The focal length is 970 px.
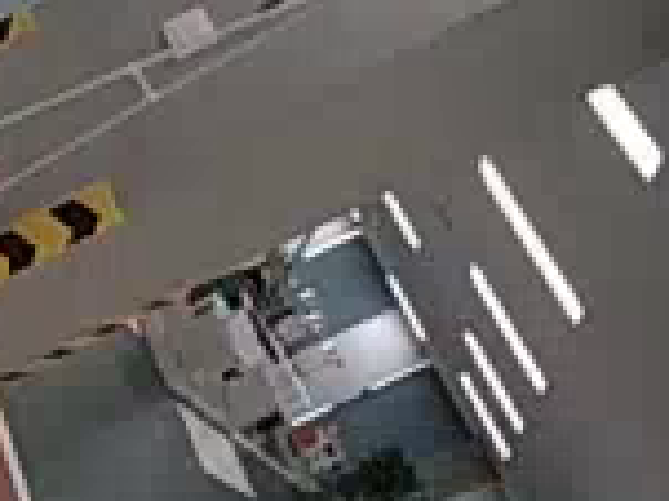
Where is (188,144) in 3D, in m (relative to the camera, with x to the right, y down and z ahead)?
(-0.378, -0.274, 2.456)

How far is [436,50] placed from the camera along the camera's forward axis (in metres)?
2.529

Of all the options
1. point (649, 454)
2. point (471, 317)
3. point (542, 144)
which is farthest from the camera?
point (471, 317)

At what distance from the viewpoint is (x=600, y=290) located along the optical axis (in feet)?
19.955

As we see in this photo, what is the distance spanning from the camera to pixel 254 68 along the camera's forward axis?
2.493 m

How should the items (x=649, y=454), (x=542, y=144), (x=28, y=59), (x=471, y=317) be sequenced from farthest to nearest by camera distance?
(x=471, y=317) → (x=649, y=454) → (x=542, y=144) → (x=28, y=59)

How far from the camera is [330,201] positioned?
302.3 cm

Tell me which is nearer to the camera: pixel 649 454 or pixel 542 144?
pixel 542 144

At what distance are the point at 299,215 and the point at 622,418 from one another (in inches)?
182.32

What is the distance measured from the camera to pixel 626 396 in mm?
6695

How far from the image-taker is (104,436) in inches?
182.21

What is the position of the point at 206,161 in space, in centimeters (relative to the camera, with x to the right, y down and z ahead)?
(-33.3, -22.8, 246.5)

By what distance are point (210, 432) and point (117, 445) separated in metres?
3.087

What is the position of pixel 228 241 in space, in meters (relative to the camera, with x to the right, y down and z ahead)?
(-0.330, -0.028, 2.944)

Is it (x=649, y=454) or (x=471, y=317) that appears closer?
(x=649, y=454)

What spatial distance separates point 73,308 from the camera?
2.856 metres

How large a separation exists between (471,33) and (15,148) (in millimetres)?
1211

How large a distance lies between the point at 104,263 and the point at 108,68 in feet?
1.812

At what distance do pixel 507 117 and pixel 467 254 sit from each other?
6.014 metres

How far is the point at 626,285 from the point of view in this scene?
5598 millimetres

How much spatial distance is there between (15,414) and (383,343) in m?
10.483

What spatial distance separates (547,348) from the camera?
8.125 metres
